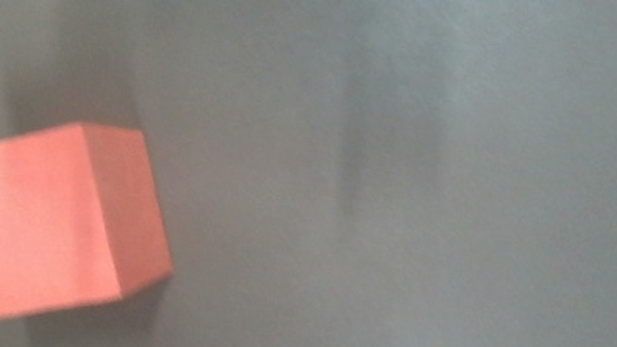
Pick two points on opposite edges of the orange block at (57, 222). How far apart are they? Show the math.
Physical size ≈ 6.3 cm
Edges: (37, 132), (77, 306)
Size in pixels = sqrt((77 - 37)^2 + (306 - 132)^2) = 179 px
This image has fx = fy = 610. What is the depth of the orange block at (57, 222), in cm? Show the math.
Distance from the camera = focal length * physical size / size in pixels = 610 * 6.3 / 179 = 21.5 cm
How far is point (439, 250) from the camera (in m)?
0.247
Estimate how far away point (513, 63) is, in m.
0.231
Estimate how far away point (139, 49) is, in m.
0.260
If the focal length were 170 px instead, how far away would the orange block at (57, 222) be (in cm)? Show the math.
Distance from the camera = focal length * physical size / size in pixels = 170 * 6.3 / 179 = 6.0 cm
